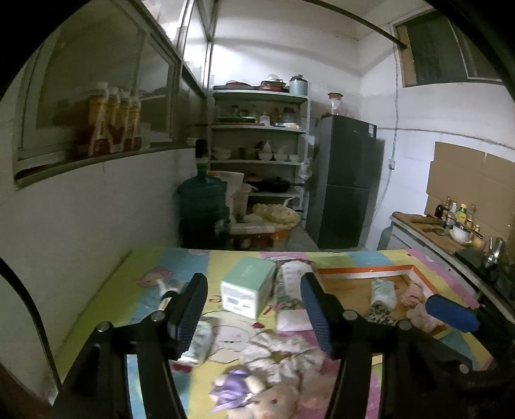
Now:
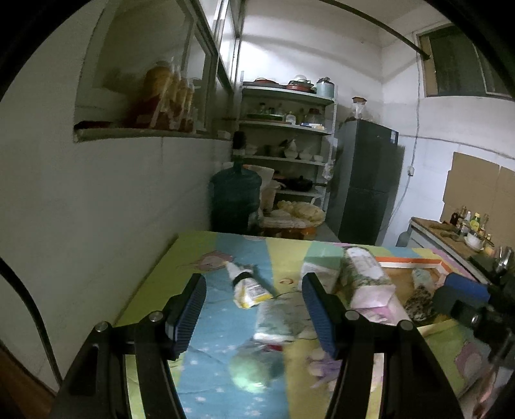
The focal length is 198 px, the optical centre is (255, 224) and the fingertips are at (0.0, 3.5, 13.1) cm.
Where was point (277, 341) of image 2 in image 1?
[182, 361]
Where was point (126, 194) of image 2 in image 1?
[68, 223]
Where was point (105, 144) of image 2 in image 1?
[43, 185]
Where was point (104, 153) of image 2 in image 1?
[43, 193]
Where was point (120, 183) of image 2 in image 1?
[62, 215]
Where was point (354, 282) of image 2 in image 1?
[279, 304]
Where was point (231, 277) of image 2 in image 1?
[160, 295]
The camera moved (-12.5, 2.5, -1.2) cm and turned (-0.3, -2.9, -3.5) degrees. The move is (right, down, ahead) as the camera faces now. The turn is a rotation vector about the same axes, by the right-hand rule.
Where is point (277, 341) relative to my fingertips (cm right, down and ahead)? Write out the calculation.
Same point in image 1: (182, 361)
Lens distortion: too large to triangulate
Estimated depth ≈ 22.4 cm
Right of the camera ≈ 2.8 cm
Down from the camera ≈ 15.1 cm
Offset = (right, down, depth) − fingertips = (2.8, 15.1, 22.4) − (0.0, 3.5, 13.1) = (2.8, 11.6, 9.3) cm
Is that point where the fingertips would close? no
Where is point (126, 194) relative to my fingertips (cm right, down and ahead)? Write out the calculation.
Same point in image 1: (68, 223)
Lens distortion: too large to triangulate
Estimated depth ≈ 27.2 cm
Right of the camera ≈ -21.4 cm
Down from the camera ≈ -4.9 cm
Offset = (right, down, depth) − fingertips = (-21.4, -4.9, 27.2) − (0.0, 3.5, 13.1) = (-21.4, -8.4, 14.1) cm
Is that point where the fingertips would close? no
